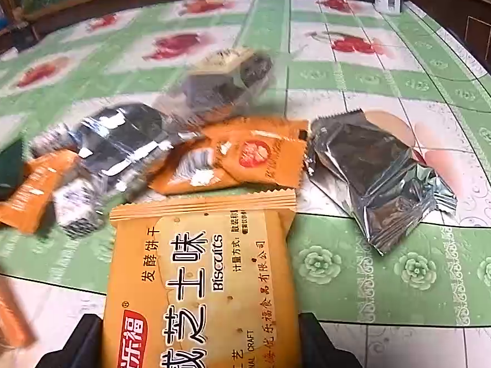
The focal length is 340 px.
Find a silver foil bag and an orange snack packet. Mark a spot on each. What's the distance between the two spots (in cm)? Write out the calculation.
Silver foil bag: pixel (376, 177), depth ≈ 14.2 cm
Orange snack packet: pixel (201, 317), depth ≈ 10.7 cm
Difference across the image ≈ 9.8 cm
Depth difference = 14.2 − 10.7 = 3.5 cm
Straight-line distance = √(difference across the image² + depth difference²) = √(9.8² + 3.5²) = 10.4 cm
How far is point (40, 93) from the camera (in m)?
0.35
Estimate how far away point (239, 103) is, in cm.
18.3
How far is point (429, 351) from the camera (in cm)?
10.9
